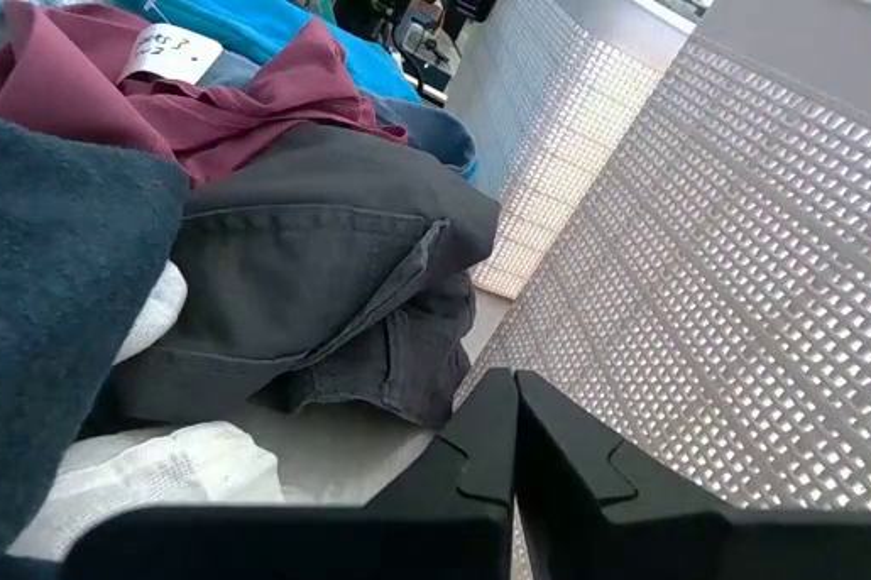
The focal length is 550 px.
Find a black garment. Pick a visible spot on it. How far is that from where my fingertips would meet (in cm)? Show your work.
Where the fingertips would meet: pixel (512, 396), depth ≈ 10.9 cm
Black garment: pixel (332, 242), depth ≈ 20.6 cm
Forward = object depth − fingertip depth = 20.6 − 10.9 = 9.7 cm
Right of the fingertips ≈ -5.9 cm
Down from the fingertips ≈ -4.2 cm
Total distance = √(forward² + right² + down²) = √(9.7² + (-5.9)² + (-4.2)²) = 12.1 cm
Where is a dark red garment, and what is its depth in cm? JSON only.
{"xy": [43, 85], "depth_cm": 17.6}
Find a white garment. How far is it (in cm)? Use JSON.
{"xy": [200, 465], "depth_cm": 16.4}
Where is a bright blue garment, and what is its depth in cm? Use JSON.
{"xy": [252, 26], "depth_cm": 34.2}
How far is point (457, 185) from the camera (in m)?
0.249
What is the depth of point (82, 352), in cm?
12.5
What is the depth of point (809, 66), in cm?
14.6
